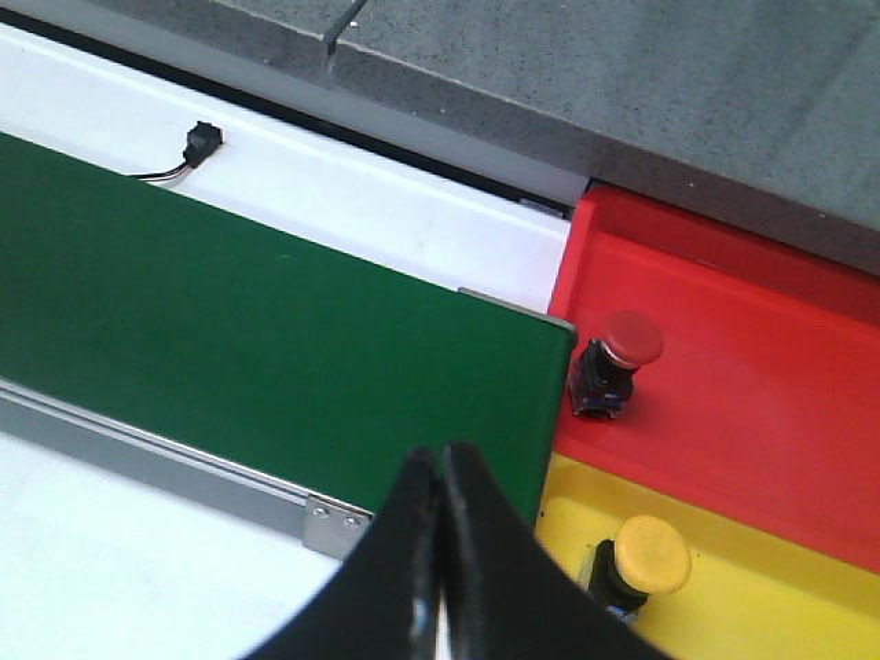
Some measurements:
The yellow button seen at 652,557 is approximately 3.7 centimetres in width.
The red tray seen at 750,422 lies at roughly 48.0 centimetres from the camera.
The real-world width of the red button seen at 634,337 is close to 3.5 centimetres.
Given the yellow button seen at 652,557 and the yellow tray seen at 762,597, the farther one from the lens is the yellow tray.
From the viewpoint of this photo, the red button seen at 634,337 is 40.5 centimetres away.
